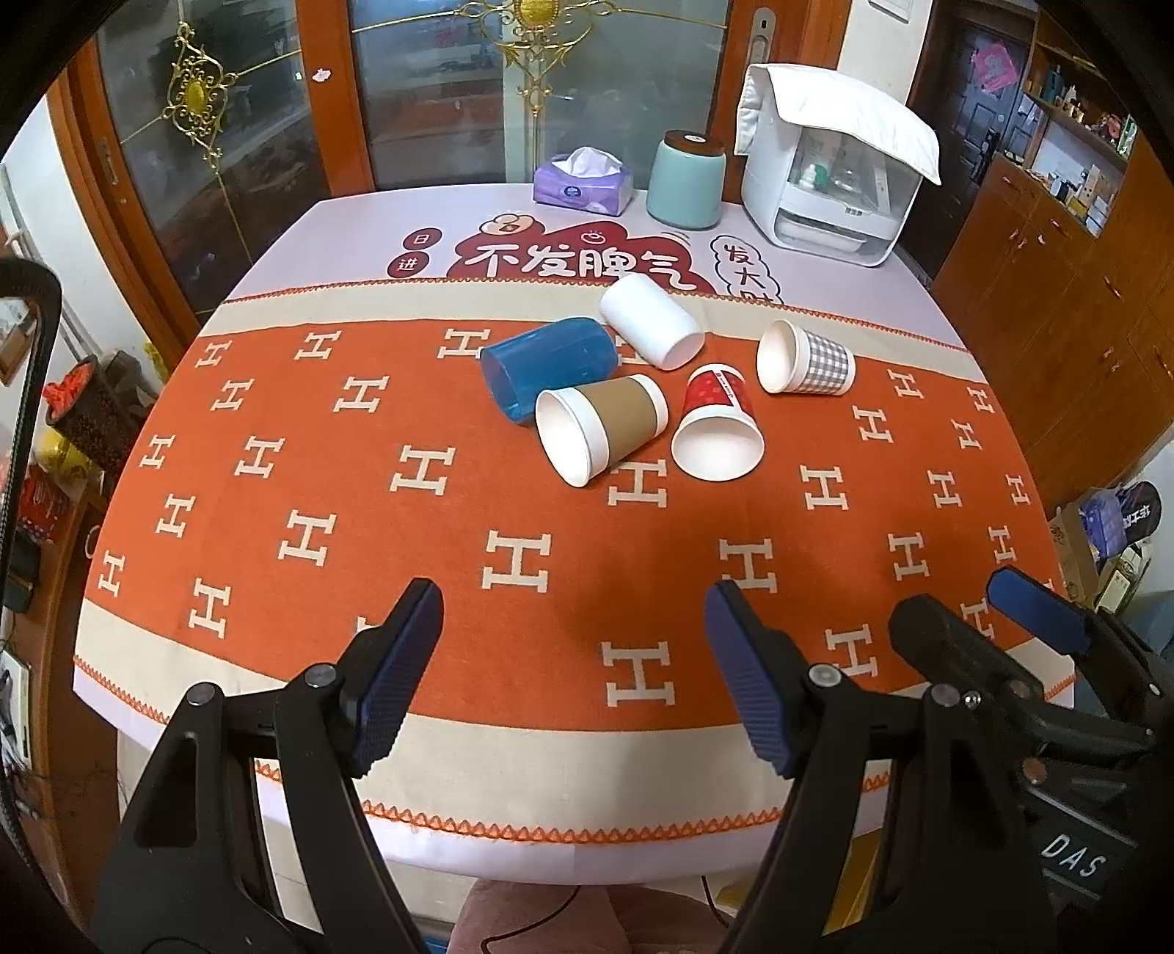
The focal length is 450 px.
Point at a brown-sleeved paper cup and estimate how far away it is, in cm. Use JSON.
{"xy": [588, 425], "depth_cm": 31.2}
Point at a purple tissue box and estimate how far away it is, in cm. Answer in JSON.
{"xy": [596, 194], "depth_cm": 58.5}
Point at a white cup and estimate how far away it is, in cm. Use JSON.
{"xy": [666, 336], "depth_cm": 39.4}
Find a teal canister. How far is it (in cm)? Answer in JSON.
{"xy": [687, 177], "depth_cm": 52.9}
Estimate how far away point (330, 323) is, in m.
0.457
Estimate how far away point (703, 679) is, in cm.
28.0
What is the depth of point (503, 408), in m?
0.385
